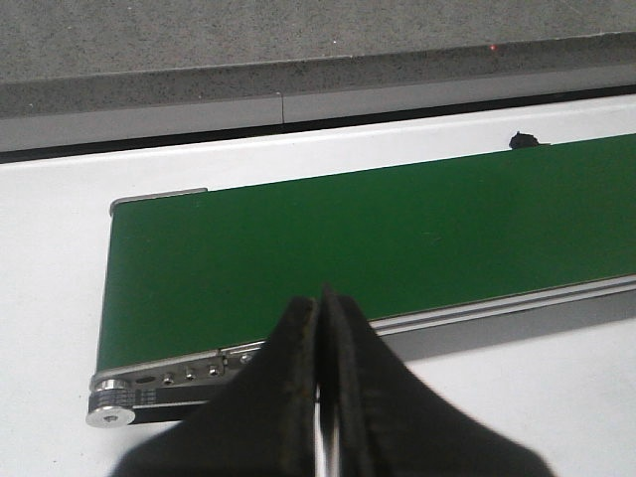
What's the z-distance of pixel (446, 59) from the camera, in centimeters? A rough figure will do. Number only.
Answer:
54
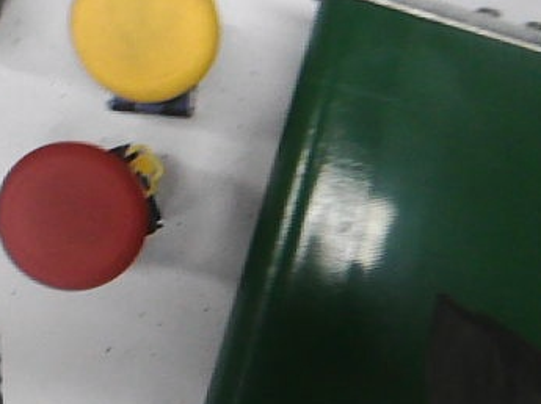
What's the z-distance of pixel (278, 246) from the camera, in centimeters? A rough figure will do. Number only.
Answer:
20
